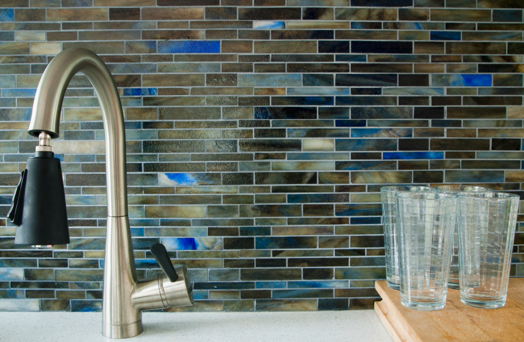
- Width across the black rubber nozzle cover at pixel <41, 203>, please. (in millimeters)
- about 58mm
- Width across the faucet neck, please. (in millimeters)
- about 125mm
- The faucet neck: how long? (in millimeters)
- about 233mm
